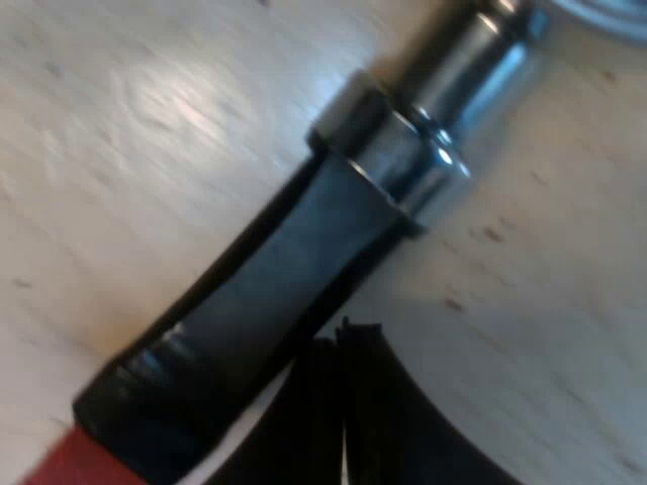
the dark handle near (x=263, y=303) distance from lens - 10.2 cm
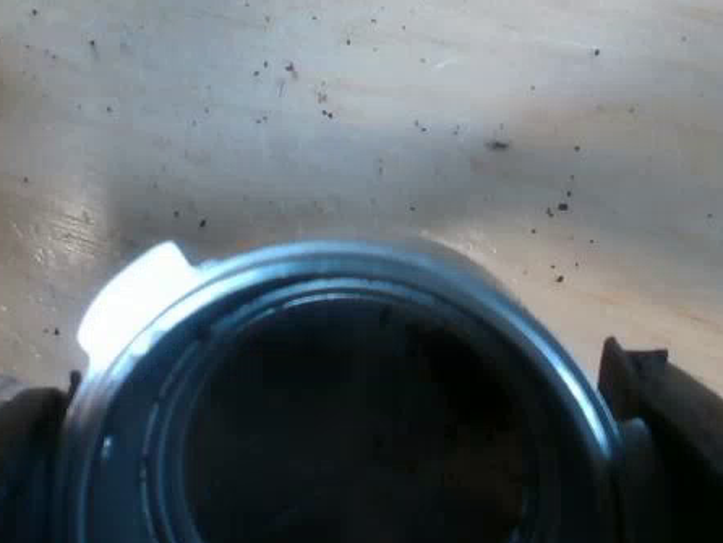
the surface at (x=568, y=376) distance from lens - 10.5 cm
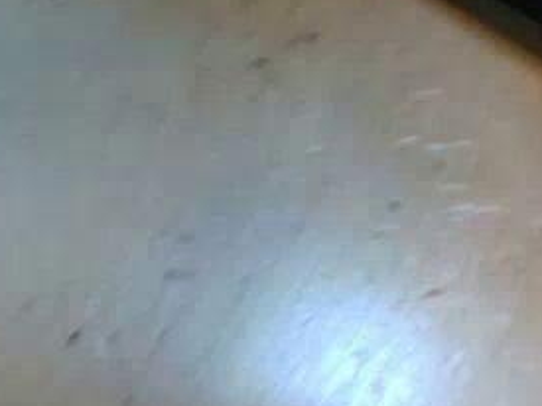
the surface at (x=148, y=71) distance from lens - 27.4 cm
